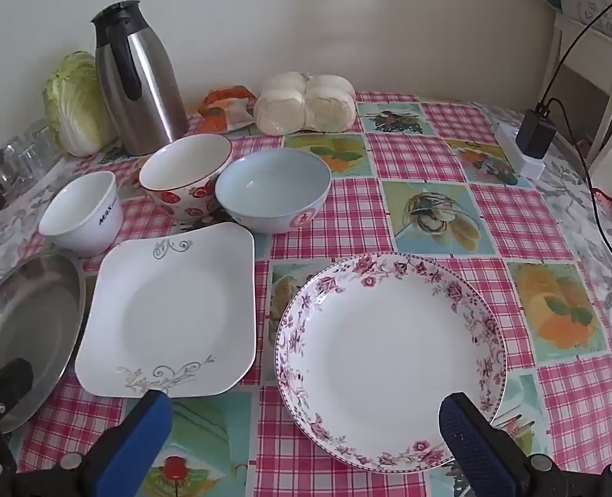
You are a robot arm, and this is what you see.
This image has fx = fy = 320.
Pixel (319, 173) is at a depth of 33.3cm.
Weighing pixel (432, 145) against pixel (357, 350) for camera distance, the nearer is pixel (357, 350).
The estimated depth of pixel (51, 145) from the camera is 51.0cm.
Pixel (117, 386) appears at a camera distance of 21.2cm.
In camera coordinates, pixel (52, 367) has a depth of 24.5cm.
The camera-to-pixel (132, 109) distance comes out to 43.6cm.
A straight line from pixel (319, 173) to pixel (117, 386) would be 28.0cm long.
